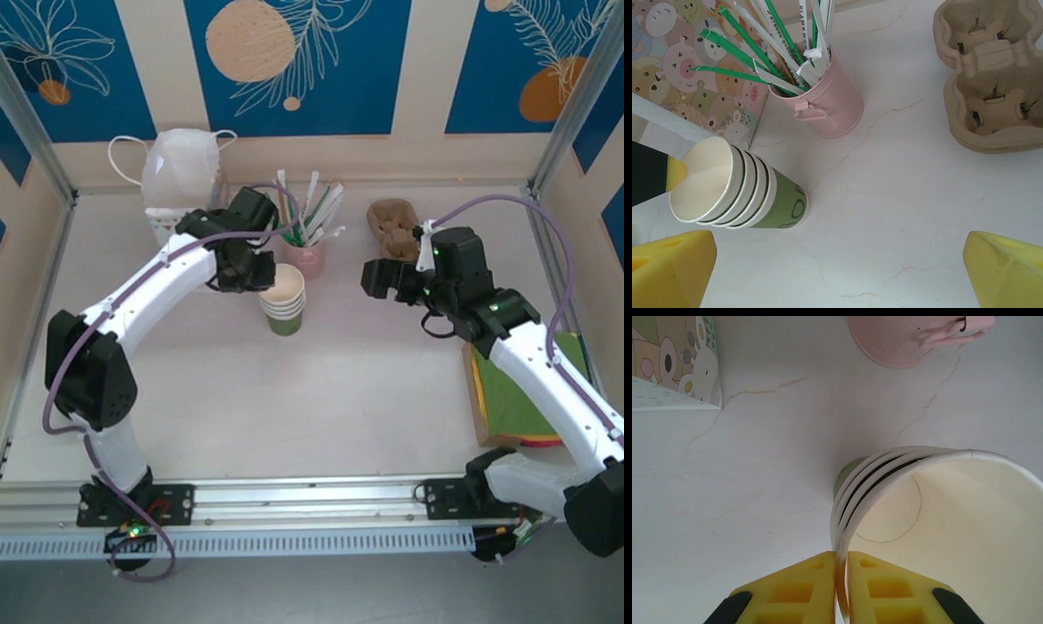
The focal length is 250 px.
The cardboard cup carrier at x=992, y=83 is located 27.6 cm from the end effector's fingertips.
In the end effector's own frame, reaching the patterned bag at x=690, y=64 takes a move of 20.8 cm left, 2.7 cm up and 29.6 cm forward.
